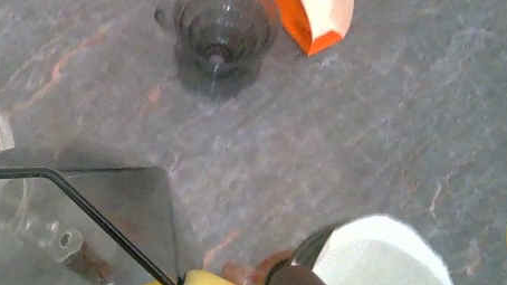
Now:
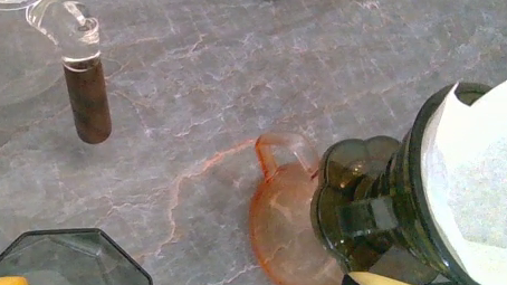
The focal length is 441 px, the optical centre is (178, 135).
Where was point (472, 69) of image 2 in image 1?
[454, 82]
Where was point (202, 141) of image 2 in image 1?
[194, 246]
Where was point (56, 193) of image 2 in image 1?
out of view
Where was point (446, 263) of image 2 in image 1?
moved
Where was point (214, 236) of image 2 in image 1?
out of view
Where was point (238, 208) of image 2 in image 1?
out of view
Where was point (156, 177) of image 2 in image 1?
out of view
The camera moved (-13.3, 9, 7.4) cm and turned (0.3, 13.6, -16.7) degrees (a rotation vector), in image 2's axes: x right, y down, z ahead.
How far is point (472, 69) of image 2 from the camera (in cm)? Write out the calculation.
Same point in image 1: (454, 82)
Lens distortion: small
Corrected for the turn = (454, 82) rotated by (-0.3, -13.6, 16.7) degrees = (329, 148)
Parallax in x = 329 - 472 = -143 px
Pixels from centre = 329 - 178 = 151 px
Depth = (focal length * move right - pixels from centre * move ahead) / parallax = (441 * (-13.3) - 151 * 7.4) / (-143) = (-5865.3 - 1117.4) / (-143) = -6982.7 / (-143) = 48.8 cm
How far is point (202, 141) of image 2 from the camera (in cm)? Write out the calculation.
Same point in image 1: (194, 246)
Lens distortion: small
Corrected for the turn = (194, 246) rotated by (-0.3, -13.6, 16.7) degrees = (55, 236)
Parallax in x = 55 - 202 = -147 px
Pixels from centre = 55 - 178 = -123 px
Depth = (focal length * move right - pixels from centre * move ahead) / parallax = (441 * (-13.3) - (-123) * 7.4) / (-147) = (-5865.3 - (-910.2)) / (-147) = -4955.1 / (-147) = 33.7 cm
